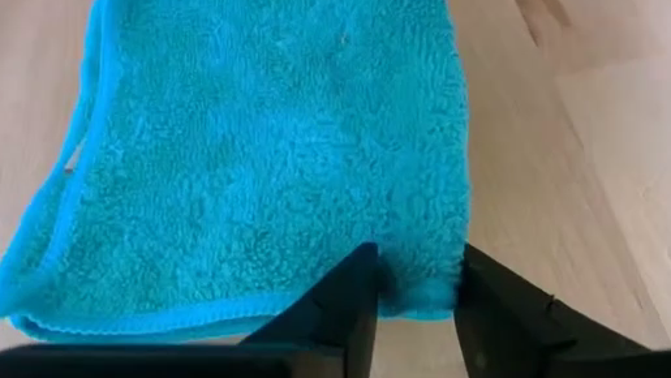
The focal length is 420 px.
Distance from the fingertips to the teal towel near (x=269, y=130): 7.0 centimetres.
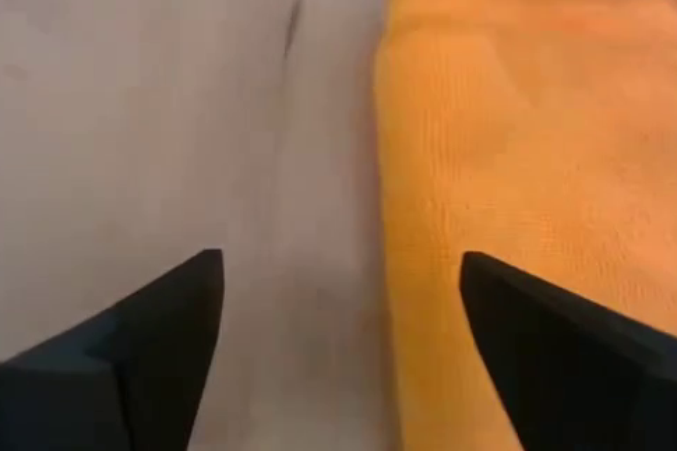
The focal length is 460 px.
Distance from the fingertips to the orange towel near (x=560, y=90): 10.8 centimetres.
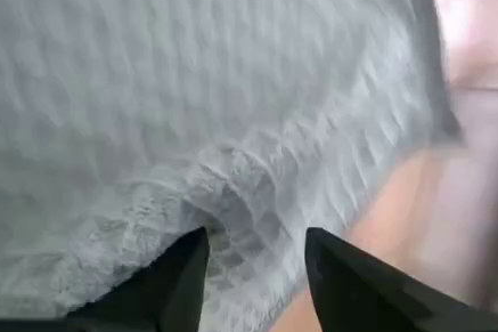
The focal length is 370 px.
Distance from the fingertips to the light grey waffle towel near (x=90, y=118): 5.9 centimetres.
